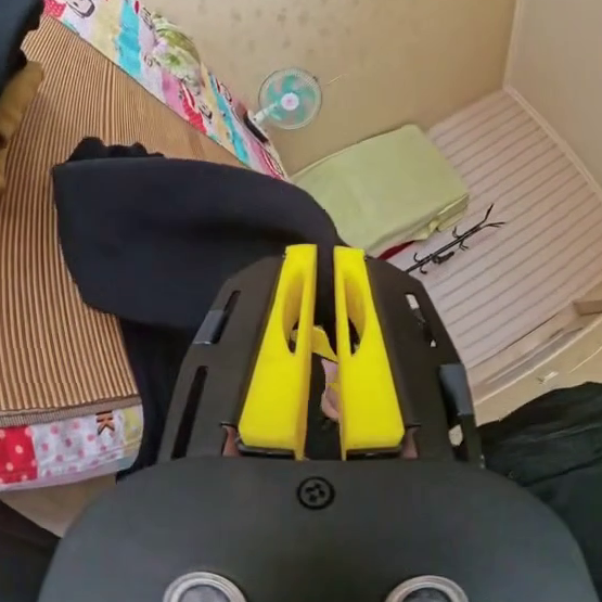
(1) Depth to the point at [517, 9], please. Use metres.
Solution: The point at [517, 9] sits about 1.45 m away.
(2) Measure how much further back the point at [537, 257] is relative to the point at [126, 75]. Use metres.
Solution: It's 1.77 m deeper.
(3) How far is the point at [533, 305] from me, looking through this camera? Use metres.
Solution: About 2.48 m from the camera.
